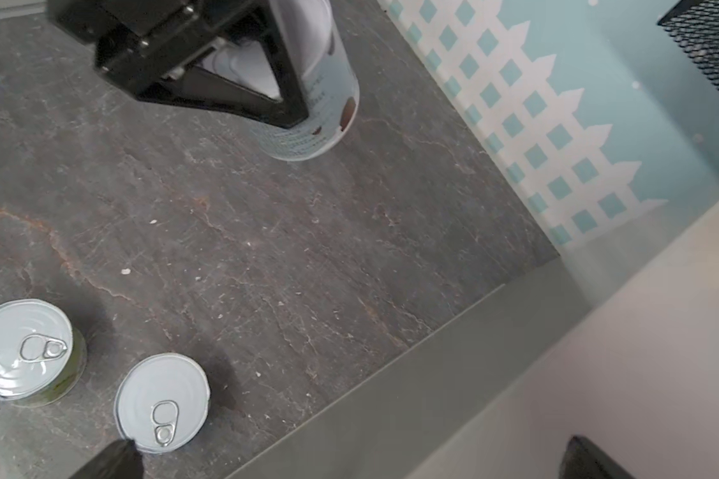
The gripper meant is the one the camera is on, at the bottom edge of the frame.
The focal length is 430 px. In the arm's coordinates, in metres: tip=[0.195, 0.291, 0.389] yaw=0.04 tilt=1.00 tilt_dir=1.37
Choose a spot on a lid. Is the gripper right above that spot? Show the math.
Lid: at (163, 391)
Spot straight below the gripper: (208, 471)
Offset right in the image ≈ -0.050 m
Offset up in the image ≈ 0.057 m
Image right, in the arm's axes = (cos(yaw), sin(yaw)) = (cos(0.04), sin(0.04)) = (0.999, 0.040)
Image up, in the arm's axes = (-sin(yaw), cos(yaw)) = (-0.040, 0.999)
Move = offset right × image right + offset up × image up = -0.050 × (0.999, 0.040) + 0.057 × (-0.040, 0.999) = (-0.052, 0.055) m
Goal = tip + move = (0.195, 0.291) + (-0.052, 0.055) = (0.143, 0.346) m
Distance to move = √((-0.052)² + 0.055²) = 0.076 m
Lined up (within 0.02 m)? 0.076 ≥ 0.02, so no
